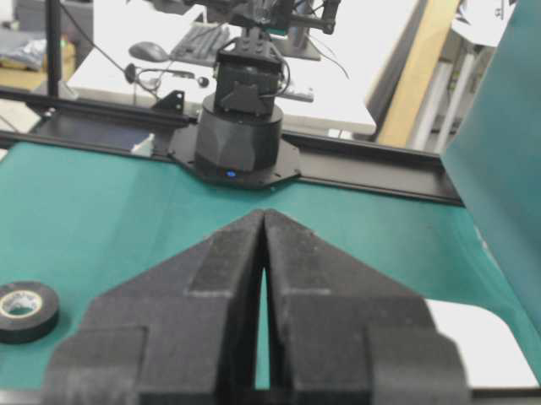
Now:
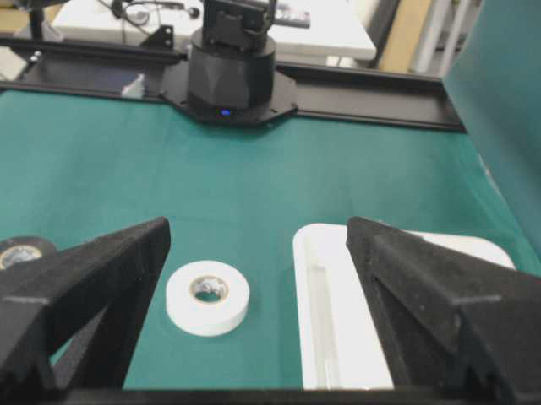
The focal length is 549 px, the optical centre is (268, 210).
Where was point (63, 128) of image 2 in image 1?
[72, 180]
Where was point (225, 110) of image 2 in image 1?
[231, 171]
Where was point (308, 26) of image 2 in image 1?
[311, 100]
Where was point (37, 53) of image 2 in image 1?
[52, 109]
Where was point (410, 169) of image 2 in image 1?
[409, 238]
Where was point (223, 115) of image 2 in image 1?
[229, 176]
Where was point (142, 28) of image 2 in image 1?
[153, 92]
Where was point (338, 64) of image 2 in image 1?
[339, 136]
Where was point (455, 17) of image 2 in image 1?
[450, 101]
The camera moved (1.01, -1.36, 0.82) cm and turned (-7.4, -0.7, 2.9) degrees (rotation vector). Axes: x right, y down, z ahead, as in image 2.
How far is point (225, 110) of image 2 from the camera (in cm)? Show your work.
In image 1: (231, 171)
Lens distortion: small
Without the rotation = (231, 171) rotated by (7.4, 0.7, -2.9) degrees = (233, 101)
Disparity in y = 101 − 110 = -9 px, too small to triangulate
Estimated depth ≈ 73.2 cm
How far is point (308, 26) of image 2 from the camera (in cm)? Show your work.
In image 1: (311, 100)
Lens distortion: small
Without the rotation = (311, 100) rotated by (7.4, 0.7, -2.9) degrees = (312, 21)
Disparity in y = 21 − 26 = -5 px, too small to triangulate
Estimated depth ≈ 119.1 cm
